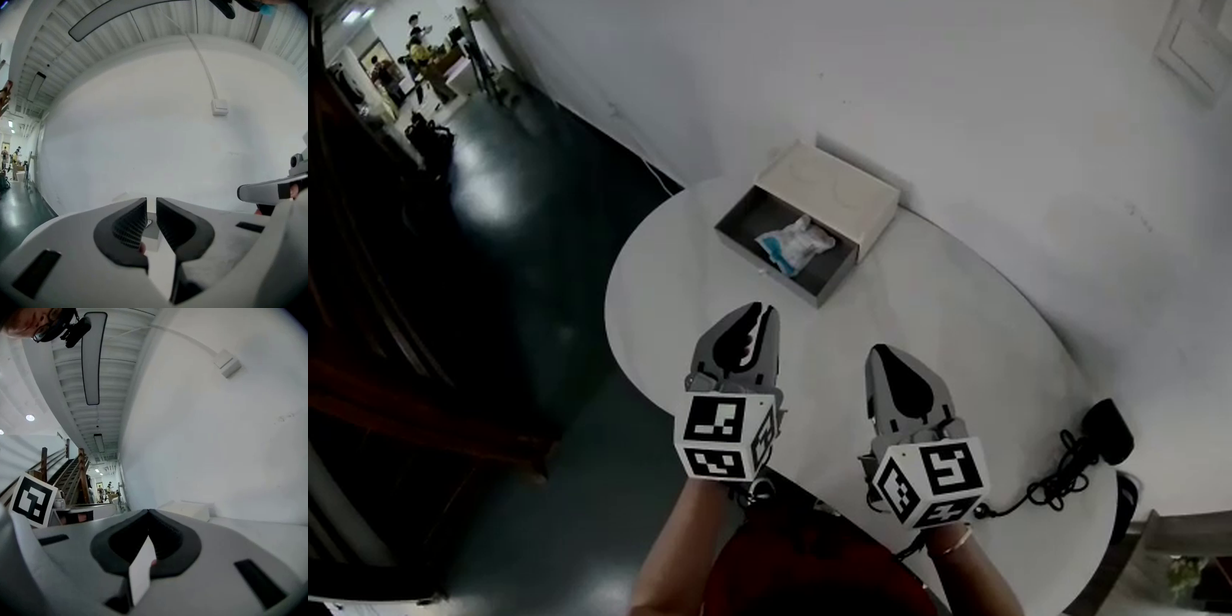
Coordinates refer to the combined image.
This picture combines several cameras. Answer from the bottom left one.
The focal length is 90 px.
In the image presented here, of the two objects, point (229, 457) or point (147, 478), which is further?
point (147, 478)

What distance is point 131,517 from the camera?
85mm

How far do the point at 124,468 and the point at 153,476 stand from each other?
5.911ft

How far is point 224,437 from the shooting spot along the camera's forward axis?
30.5 centimetres

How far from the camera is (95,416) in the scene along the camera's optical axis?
1.775 metres

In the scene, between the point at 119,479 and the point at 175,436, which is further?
the point at 119,479

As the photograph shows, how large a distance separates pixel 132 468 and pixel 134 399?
117.7 centimetres

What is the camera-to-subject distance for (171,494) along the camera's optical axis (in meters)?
0.676

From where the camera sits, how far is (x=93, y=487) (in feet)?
12.664

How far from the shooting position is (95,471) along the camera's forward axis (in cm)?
408.4

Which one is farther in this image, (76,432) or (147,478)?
(76,432)

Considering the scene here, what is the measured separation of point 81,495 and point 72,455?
3.251m

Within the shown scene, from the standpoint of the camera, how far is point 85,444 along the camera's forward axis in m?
2.722

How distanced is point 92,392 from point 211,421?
4.788 ft

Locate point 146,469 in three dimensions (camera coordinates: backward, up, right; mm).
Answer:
(-1076, -90, -89)

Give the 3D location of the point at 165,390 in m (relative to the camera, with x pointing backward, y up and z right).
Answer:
(-0.560, 0.514, 0.087)

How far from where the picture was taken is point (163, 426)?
653mm

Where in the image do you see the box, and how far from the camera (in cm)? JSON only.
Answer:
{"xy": [185, 509], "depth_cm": 39.0}
